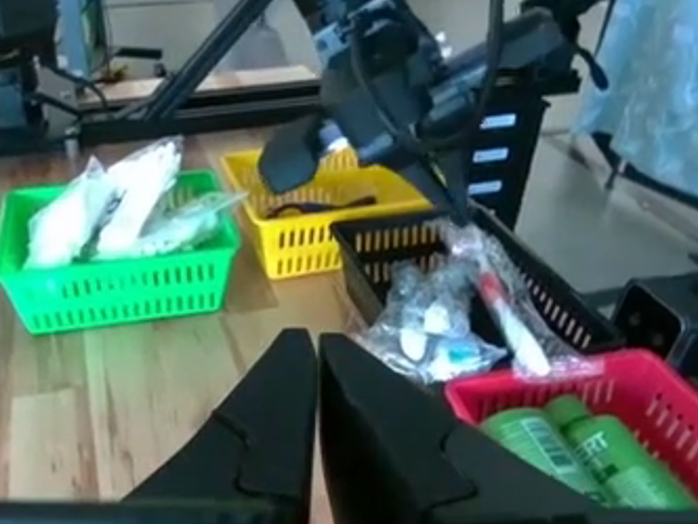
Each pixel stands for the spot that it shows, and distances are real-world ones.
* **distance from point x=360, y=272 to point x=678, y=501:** 20.2 centimetres
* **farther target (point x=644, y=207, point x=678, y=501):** point x=644, y=207
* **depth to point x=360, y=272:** 42.6 centimetres
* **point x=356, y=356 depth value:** 9.7 centimetres
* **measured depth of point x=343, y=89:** 37.8 centimetres
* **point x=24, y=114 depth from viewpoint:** 63.1 centimetres
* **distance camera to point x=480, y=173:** 85.9 centimetres
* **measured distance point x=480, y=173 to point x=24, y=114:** 52.8 centimetres
